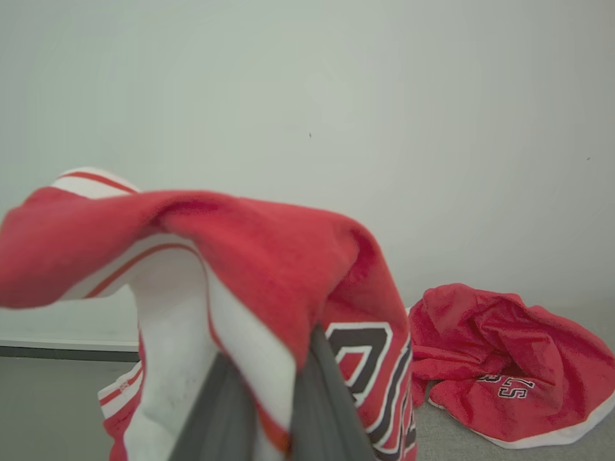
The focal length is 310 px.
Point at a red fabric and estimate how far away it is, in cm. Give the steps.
Location: (481, 335)
Edges: (479, 432), (534, 306)
Apparent size = sqrt((534 - 479)^2 + (432 - 306)^2) = 137 px
Real size ≈ 12.5 cm
Depth = focal length * real size / apparent size = 310 * 12.5 / 137 = 28.3 cm
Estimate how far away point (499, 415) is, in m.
0.28
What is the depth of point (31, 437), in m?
0.68
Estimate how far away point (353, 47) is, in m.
0.54
